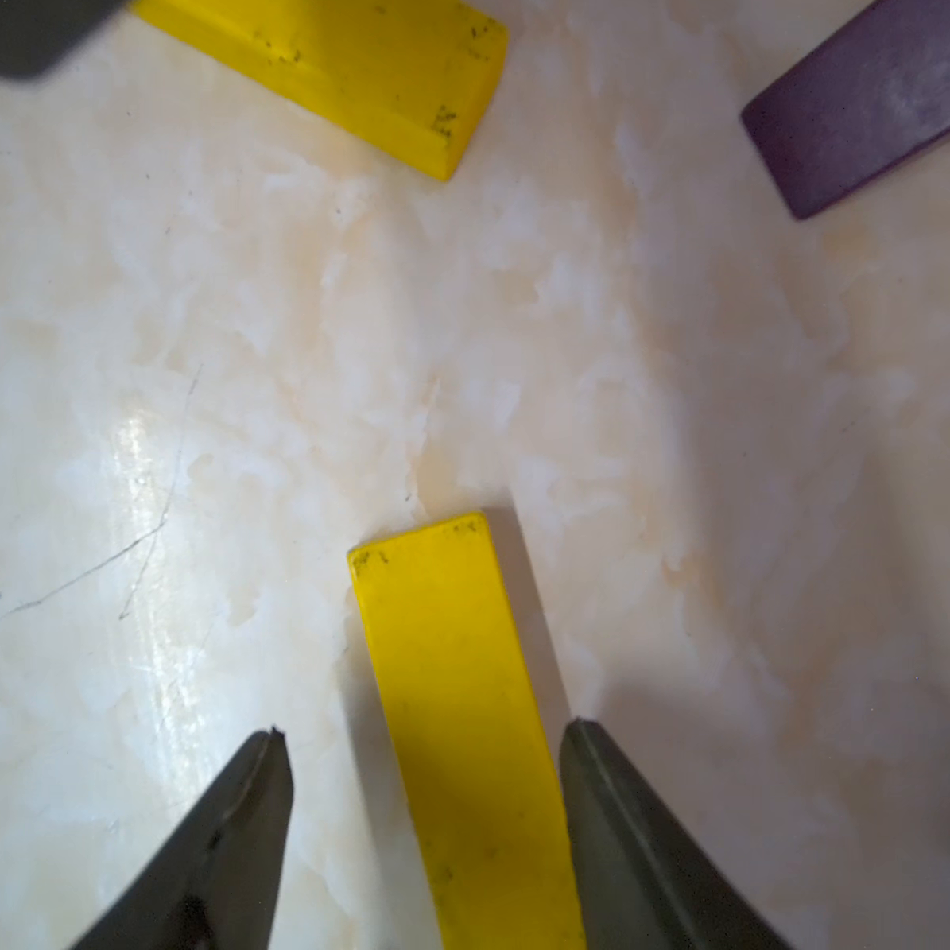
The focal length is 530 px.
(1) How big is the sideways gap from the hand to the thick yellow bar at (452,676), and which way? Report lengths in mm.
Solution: 5 right
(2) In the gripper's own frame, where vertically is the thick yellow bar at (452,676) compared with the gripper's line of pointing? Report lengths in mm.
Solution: 4 up
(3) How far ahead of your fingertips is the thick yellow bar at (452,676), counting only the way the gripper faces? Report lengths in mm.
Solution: 14
